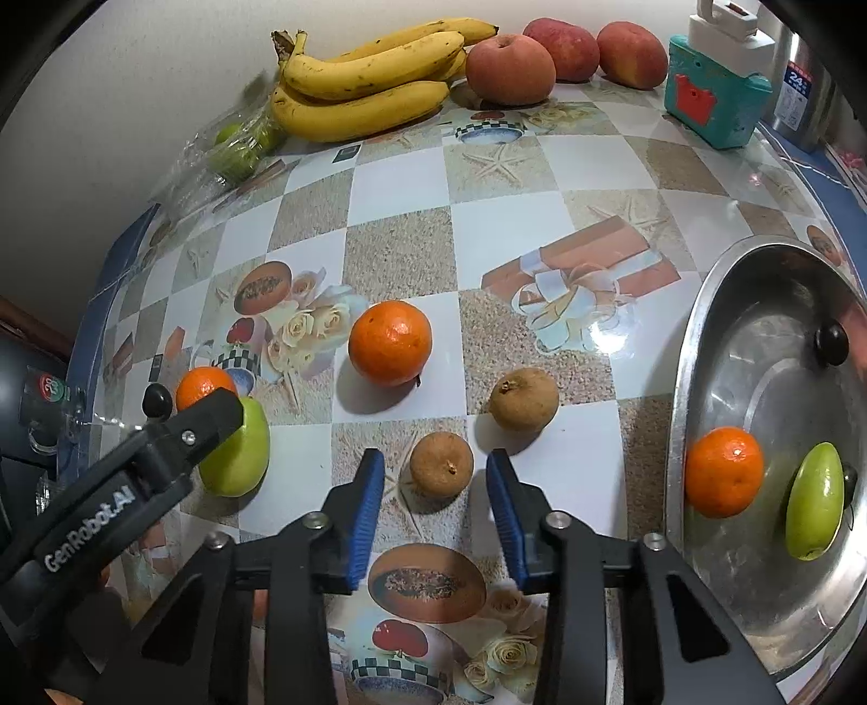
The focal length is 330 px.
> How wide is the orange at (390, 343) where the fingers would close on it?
Roughly 0.034 m.
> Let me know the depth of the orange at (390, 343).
Roughly 0.128 m.
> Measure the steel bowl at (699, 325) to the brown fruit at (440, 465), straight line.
Roughly 0.113 m.
